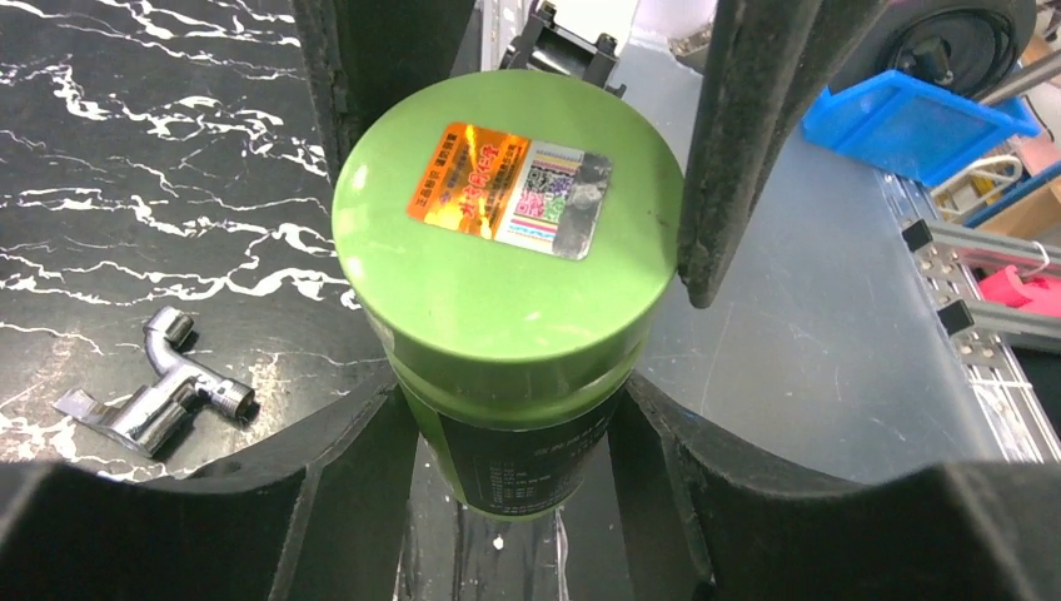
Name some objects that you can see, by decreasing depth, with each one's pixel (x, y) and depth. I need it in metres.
1. pink plastic object: [1037, 296]; 0.628 m
2. blue plastic bin: [902, 124]; 0.620 m
3. chrome metal faucet: [145, 421]; 0.292 m

